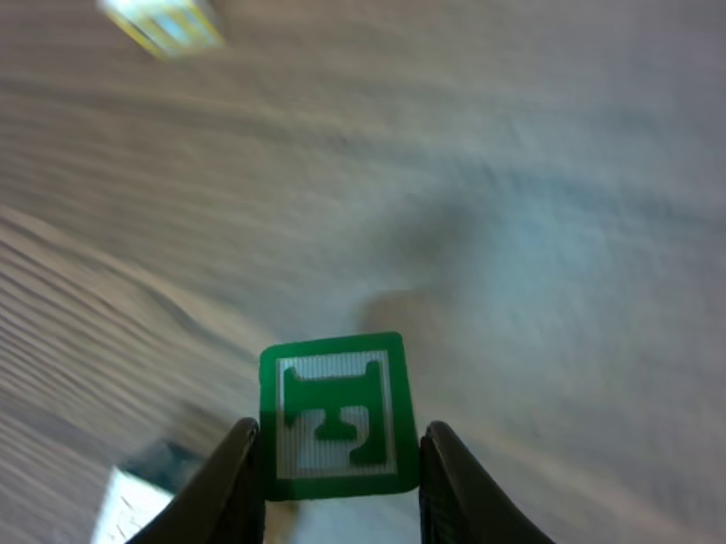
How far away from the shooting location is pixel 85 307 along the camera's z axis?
19.9cm

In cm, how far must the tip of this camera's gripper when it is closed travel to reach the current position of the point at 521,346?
10.0

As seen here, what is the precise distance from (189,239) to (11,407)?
110 mm

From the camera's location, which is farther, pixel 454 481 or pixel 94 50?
pixel 94 50

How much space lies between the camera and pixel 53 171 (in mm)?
201

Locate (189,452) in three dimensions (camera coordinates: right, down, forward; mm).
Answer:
(-69, 72, 192)

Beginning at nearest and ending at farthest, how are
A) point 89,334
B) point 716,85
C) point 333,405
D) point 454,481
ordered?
point 454,481
point 333,405
point 716,85
point 89,334

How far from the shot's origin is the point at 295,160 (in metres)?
0.186

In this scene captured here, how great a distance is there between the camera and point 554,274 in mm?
173

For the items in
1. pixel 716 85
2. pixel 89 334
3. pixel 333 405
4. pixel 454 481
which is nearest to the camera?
pixel 454 481

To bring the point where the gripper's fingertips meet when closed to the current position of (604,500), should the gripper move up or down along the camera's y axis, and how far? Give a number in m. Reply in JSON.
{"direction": "down", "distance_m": 0.044}

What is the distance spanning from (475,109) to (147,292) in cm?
14.5

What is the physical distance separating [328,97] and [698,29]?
0.127 m

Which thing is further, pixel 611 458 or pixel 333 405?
pixel 611 458

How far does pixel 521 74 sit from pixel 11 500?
269 millimetres

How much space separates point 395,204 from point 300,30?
77mm

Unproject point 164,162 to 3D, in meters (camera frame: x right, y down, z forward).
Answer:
(-0.080, -0.044, 0.194)

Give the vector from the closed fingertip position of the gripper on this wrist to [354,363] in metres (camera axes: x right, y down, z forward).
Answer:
(0.003, -0.017, 0.000)

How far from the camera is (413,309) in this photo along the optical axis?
18.0 cm

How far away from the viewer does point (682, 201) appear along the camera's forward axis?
0.550ft

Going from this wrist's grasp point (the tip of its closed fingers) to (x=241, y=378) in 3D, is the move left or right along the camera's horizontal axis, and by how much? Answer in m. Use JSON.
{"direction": "left", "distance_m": 0.043}

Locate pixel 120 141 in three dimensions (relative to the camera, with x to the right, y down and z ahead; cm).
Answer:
(-10.0, -5.4, 19.7)

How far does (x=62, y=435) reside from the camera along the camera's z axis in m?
0.200

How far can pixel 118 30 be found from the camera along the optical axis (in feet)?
0.647

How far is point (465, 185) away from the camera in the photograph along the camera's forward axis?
0.582 ft

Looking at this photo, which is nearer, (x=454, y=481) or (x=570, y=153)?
(x=454, y=481)

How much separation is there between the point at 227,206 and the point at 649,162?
152 mm
